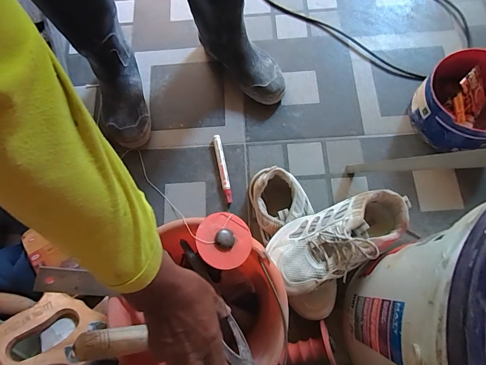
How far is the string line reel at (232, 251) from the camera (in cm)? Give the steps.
Opposite edges: (223, 211), (223, 270)
Real size across the line of sight ≈ 8.0 cm
Size in the image = 270 − 211 = 59 px
Focal length ≈ 320 px
Depth = focal length × real size ÷ size in the image = 320 × 8.0 ÷ 59 = 43.4 cm
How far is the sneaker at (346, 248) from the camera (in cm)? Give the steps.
Opposite edges: (272, 261), (410, 204)
Real size across the line of sight ≈ 23.5 cm
Size in the image = √((410 − 272)² + (261 − 204)²) = 149 px
Depth = focal length × real size ÷ size in the image = 320 × 23.5 ÷ 149 = 50.5 cm
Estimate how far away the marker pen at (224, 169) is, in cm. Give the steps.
Opposite edges: (215, 134), (229, 205)
Real size across the line of sight ≈ 14.3 cm
Size in the image = √((229 − 215)² + (205 − 134)²) = 72 px
Depth = focal length × real size ÷ size in the image = 320 × 14.3 ÷ 72 = 63.6 cm
